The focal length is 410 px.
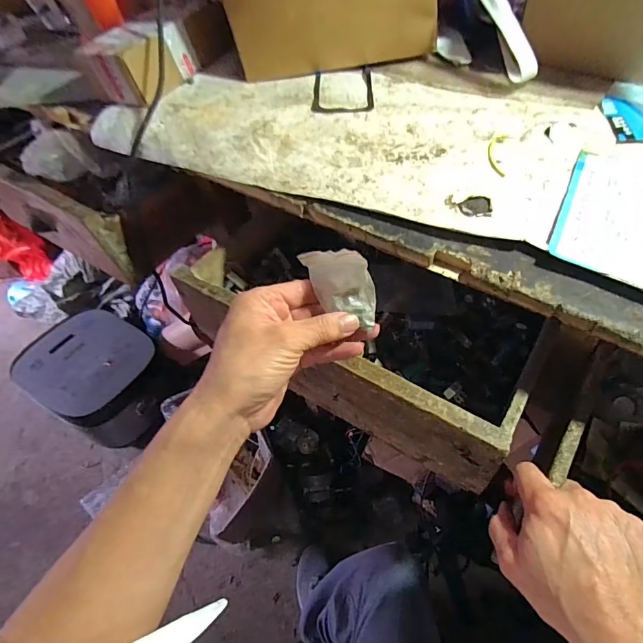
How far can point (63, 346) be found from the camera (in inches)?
43.04

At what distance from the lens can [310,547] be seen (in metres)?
0.965

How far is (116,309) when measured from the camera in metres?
1.264

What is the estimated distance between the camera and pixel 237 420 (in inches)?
11.80

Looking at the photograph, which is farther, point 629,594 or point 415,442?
point 415,442

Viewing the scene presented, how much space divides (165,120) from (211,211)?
0.543 ft

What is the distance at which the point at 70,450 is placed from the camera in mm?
1196

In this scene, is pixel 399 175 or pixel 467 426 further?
pixel 399 175

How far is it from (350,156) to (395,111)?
4.49 inches

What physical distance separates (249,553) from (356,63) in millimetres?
988

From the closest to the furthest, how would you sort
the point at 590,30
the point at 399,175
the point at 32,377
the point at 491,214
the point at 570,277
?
the point at 570,277, the point at 491,214, the point at 399,175, the point at 590,30, the point at 32,377

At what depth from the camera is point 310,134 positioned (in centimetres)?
50.2

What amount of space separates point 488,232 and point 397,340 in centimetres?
15.4

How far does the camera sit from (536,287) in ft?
1.095

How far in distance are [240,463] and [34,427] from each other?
1.985 ft

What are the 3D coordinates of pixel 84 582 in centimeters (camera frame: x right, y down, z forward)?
(-13.8, 15.7, 26.6)

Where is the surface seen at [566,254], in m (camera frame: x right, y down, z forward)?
(0.220, -0.060, 0.341)

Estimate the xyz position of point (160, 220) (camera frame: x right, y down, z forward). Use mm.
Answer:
(-235, -152, 677)

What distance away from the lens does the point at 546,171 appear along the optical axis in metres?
0.423

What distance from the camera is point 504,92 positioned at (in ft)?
1.752

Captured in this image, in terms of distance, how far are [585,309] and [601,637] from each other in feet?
0.754

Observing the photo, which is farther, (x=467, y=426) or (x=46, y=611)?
(x=467, y=426)

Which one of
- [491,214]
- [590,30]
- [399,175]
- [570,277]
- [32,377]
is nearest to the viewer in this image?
[570,277]
